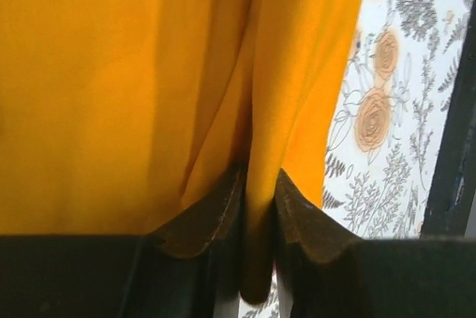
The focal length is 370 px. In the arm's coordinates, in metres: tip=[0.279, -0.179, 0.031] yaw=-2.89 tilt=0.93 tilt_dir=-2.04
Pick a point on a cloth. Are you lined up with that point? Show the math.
Cloth: pixel (109, 61)
Spot straight below the gripper: (237, 166)
Error right in the image ≈ -0.052 m
Error up in the image ≈ 0.046 m
Image right, in the arm's axes = (cos(yaw), sin(yaw)) = (cos(-2.89), sin(-2.89)) = (-0.969, -0.249)
Image up, in the arm's axes = (-sin(yaw), cos(yaw)) = (0.249, -0.969)
Move = error right * image right + error up * image up = -0.052 * (-0.969, -0.249) + 0.046 * (0.249, -0.969) = (0.062, -0.032) m
Target = tip + move = (0.279, -0.179) + (0.062, -0.032) = (0.341, -0.211) m
Distance to move = sqrt(0.062^2 + (-0.032)^2) = 0.070 m
Lined up (within 0.02 m)? 0.070 >= 0.02, so no
